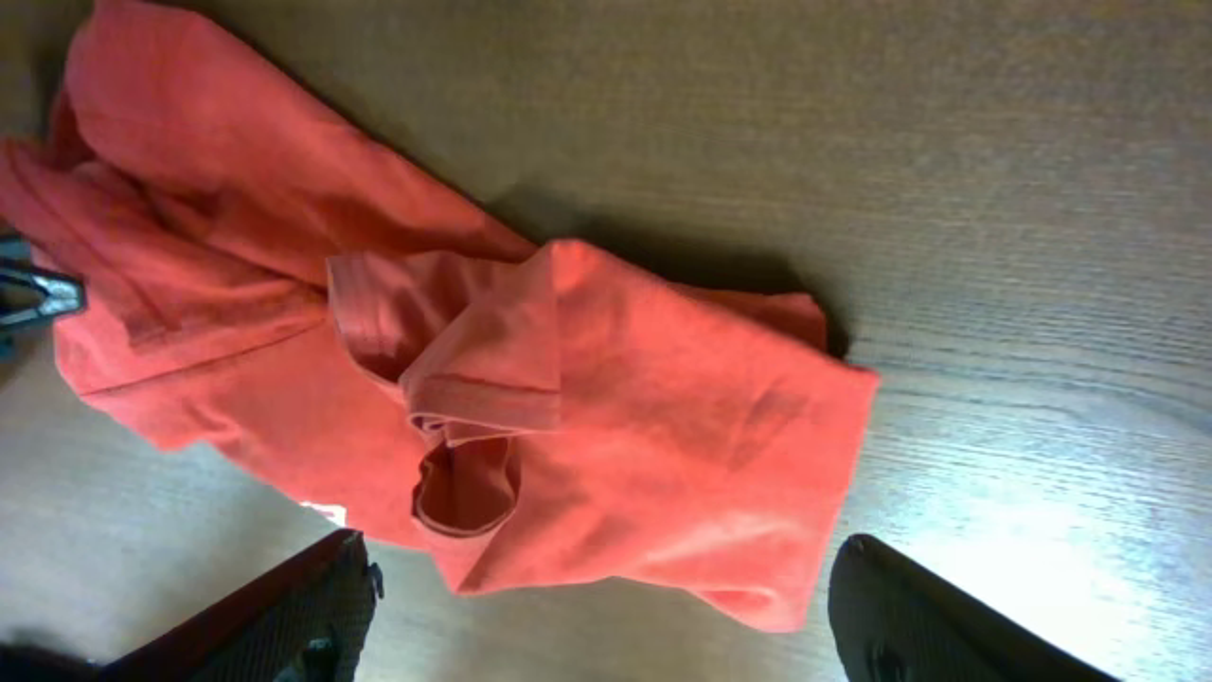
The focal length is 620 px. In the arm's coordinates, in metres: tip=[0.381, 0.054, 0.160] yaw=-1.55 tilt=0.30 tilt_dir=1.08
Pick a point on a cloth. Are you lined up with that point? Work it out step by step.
Cloth: at (565, 419)
Going straight down, the gripper lands at: (703, 328)
Offset right in the picture ≈ -0.052 m
Offset up in the picture ≈ -0.039 m
Picture right, in the arm's axes = (cos(yaw), sin(yaw)) = (cos(-1.55), sin(-1.55)) = (0.021, -1.000)
Picture up, in the arm's axes = (-sin(yaw), cos(yaw)) = (1.000, 0.021)
Move = offset right × picture right + offset up × picture up = -0.052 × (0.021, -1.000) + (-0.039) × (1.000, 0.021) = (-0.040, 0.051) m
Target = tip + move = (0.381, 0.054) + (-0.040, 0.051) = (0.341, 0.105) m
Length of the move = √((-0.040)² + 0.051²) = 0.065 m
Lined up (within 0.02 m)? 0.065 ≥ 0.02, so no
